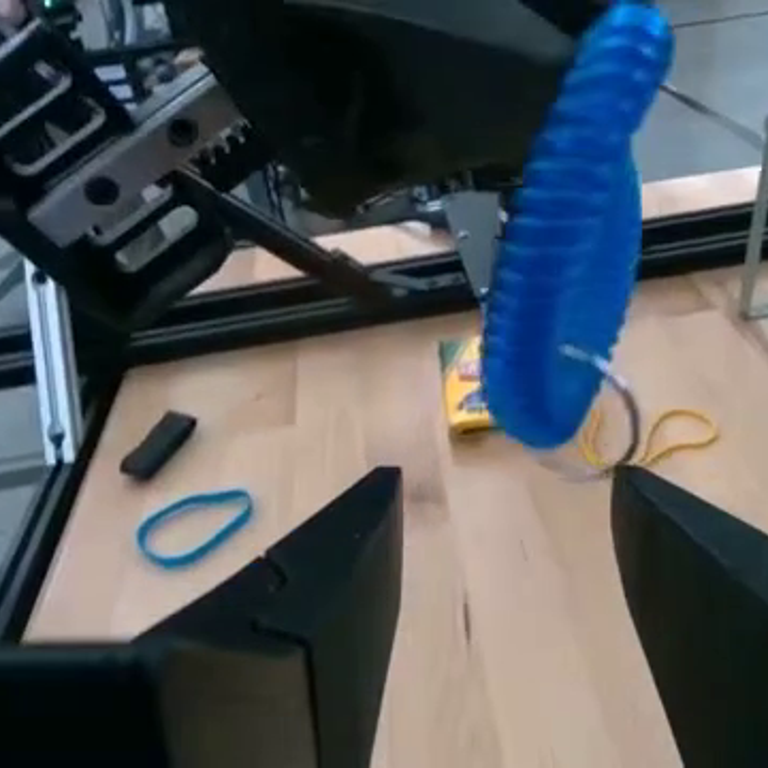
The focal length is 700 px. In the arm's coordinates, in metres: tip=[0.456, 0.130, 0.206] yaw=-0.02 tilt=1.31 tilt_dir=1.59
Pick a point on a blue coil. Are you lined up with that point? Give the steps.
Blue coil: at (566, 235)
Going straight down, the gripper lands at: (518, 498)
Offset right in the picture ≈ 0.009 m
Offset up in the picture ≈ 0.002 m
Picture right, in the arm's axes = (cos(yaw), sin(yaw)) = (cos(-0.02), sin(-0.02)) = (1.000, -0.020)
Picture up, in the arm's axes = (-sin(yaw), cos(yaw)) = (0.020, 1.000)
Move = offset right × picture right + offset up × picture up = 0.009 × (1.000, -0.020) + 0.002 × (0.020, 1.000) = (0.009, 0.002) m
Goal = tip + move = (0.456, 0.130) + (0.009, 0.002) = (0.465, 0.132) m
Length of the move = √(0.009² + 0.002²) = 0.009 m
Lined up (within 0.02 m)? 0.009 < 0.02, so yes
